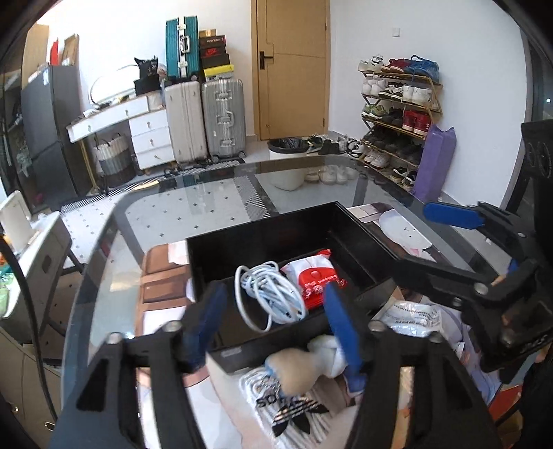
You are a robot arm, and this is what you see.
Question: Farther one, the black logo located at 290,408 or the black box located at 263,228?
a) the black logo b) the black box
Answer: b

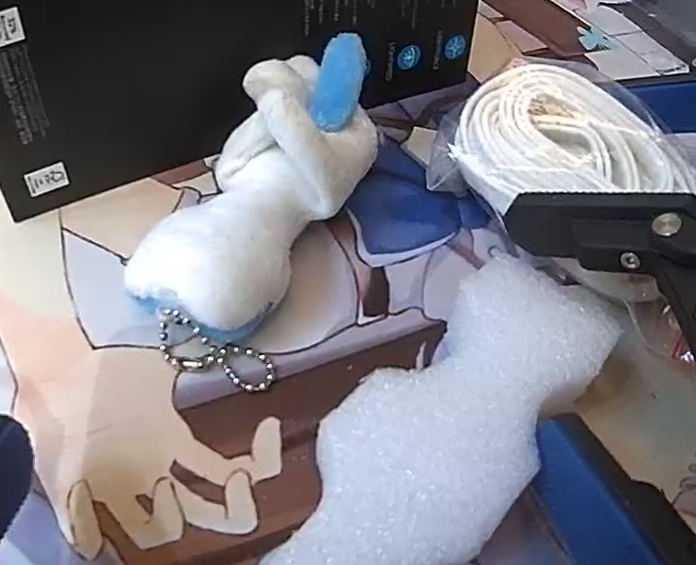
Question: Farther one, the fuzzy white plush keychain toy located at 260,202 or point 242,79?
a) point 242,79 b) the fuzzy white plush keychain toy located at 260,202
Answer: a

